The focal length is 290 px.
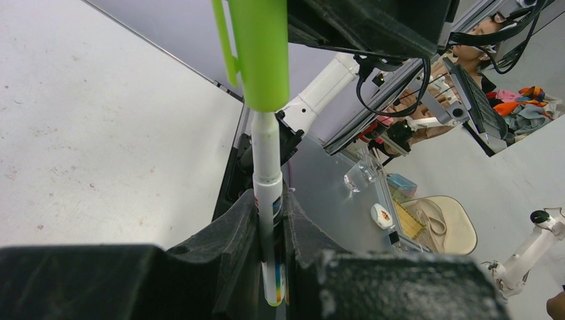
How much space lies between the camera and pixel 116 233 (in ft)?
1.214

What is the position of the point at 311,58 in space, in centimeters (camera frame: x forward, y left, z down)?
(74.8, -7.9, -27.3)

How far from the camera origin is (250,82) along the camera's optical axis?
6.6 cm

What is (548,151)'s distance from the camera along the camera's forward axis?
206.7 centimetres

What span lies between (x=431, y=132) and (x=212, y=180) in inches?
52.68

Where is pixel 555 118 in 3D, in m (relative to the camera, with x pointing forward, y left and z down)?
(2.136, -2.056, -0.338)

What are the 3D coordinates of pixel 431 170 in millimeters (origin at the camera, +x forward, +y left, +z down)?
(2782, -1460, 66)

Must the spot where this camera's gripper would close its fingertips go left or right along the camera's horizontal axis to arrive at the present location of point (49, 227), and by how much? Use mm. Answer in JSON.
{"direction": "left", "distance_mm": 261}

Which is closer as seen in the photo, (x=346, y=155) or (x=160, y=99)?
(x=160, y=99)

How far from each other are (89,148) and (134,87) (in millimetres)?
180

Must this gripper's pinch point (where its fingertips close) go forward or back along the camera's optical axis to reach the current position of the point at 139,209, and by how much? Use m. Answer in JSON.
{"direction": "forward", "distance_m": 0.260}

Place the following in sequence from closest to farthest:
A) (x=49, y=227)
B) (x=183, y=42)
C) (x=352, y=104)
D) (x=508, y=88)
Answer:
(x=49, y=227) < (x=183, y=42) < (x=352, y=104) < (x=508, y=88)

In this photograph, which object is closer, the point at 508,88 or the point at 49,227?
the point at 49,227

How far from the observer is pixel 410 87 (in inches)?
29.55

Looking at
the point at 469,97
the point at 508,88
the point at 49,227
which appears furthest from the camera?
the point at 508,88

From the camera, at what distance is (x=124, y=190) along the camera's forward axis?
1.350 ft

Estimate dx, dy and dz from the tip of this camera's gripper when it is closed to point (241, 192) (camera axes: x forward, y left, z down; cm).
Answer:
(39.3, 6.9, 3.7)

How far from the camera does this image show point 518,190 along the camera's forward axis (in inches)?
83.19

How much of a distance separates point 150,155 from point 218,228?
433 mm

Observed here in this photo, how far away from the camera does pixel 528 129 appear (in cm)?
224.1

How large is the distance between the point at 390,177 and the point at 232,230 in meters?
2.961

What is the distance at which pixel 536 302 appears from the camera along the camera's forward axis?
1745 millimetres

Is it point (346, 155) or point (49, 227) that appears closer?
point (49, 227)

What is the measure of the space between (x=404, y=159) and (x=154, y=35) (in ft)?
9.492

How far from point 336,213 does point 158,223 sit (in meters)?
0.434

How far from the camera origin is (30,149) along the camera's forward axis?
0.366 m

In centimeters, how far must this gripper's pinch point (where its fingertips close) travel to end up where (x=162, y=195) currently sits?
34.8
